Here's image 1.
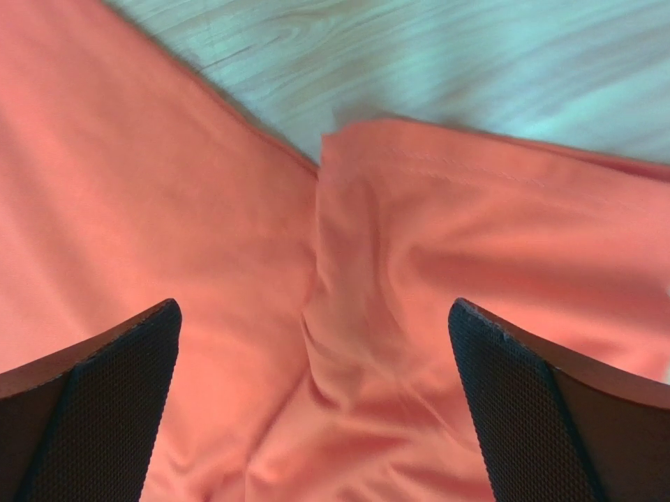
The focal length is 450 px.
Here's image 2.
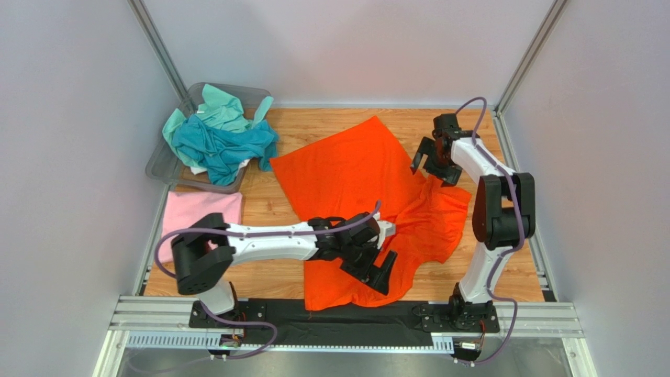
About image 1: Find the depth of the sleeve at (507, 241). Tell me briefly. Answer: Somewhere near 18.5 cm.
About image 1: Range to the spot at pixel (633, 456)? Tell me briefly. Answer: Roughly 6.4 cm.
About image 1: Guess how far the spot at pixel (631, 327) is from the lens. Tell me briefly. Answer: Close to 20.0 cm.
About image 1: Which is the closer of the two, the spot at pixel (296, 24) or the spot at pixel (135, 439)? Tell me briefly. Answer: Closer: the spot at pixel (135, 439)
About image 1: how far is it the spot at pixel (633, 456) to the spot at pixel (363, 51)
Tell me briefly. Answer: About 13.8 cm.
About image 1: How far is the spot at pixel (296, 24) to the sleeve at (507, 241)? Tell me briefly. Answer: 11.6 cm or so.
